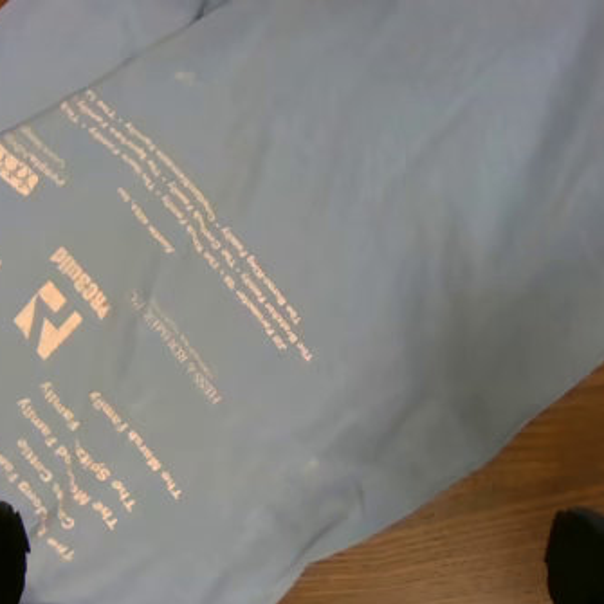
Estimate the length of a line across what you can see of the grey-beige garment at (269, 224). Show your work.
Actual size ~ 30.9 cm
Endpoints: (172, 36), (415, 507)
Size in the image = sqrt((415 - 172)**2 + (507 - 36)**2) = 530 px
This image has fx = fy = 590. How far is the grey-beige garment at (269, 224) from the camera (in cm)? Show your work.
Depth = focal length * actual size / size in the image = 590 * 30.9 / 530 = 34.4 cm
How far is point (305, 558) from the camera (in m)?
0.345
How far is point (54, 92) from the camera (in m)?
0.373
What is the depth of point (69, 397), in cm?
38.4
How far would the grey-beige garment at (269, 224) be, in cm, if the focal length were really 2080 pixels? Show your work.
Depth = focal length * actual size / size in the image = 2080 * 30.9 / 530 = 121.3 cm
